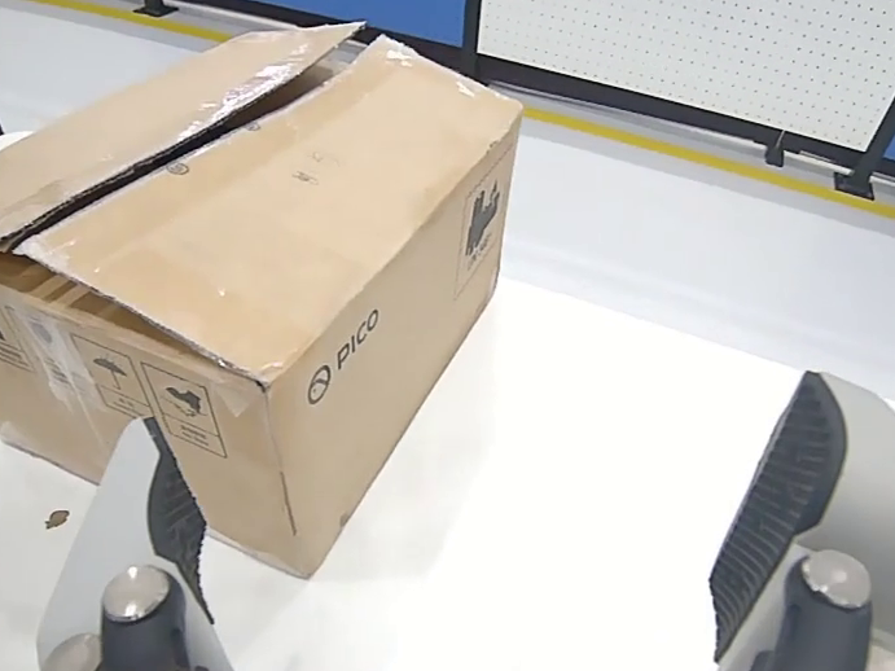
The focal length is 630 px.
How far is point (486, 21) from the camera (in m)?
2.330
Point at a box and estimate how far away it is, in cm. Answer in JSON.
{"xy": [257, 248], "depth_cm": 28.0}
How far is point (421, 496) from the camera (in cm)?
40.4
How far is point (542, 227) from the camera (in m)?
1.808
